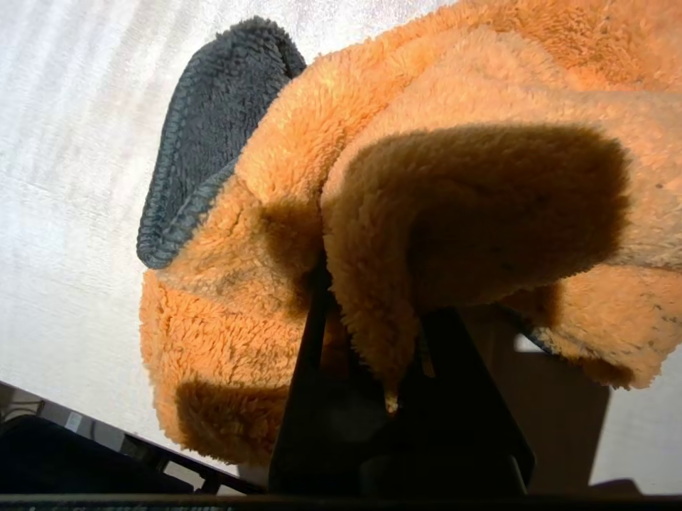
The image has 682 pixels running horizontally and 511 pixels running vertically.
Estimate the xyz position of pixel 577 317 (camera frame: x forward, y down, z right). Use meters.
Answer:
(0.107, 0.015, 0.055)

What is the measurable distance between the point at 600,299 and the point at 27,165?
17.3cm

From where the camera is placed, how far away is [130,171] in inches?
5.75

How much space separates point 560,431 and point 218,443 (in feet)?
0.348

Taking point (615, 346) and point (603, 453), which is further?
point (603, 453)

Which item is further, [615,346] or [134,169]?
[134,169]

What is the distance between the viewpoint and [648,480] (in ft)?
0.477

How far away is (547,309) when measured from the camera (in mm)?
112

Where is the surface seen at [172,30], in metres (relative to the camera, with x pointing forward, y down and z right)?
(0.139, -0.069, -0.052)

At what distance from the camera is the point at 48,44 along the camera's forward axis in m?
0.143

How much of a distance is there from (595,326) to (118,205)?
14.1cm

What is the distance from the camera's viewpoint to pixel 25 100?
146mm

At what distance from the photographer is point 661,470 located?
14.5cm

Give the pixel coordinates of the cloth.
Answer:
(465, 198)

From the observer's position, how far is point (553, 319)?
0.367ft

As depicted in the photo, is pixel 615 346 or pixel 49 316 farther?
pixel 49 316

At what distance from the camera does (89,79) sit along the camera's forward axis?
143 mm

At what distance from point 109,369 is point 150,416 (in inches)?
0.85
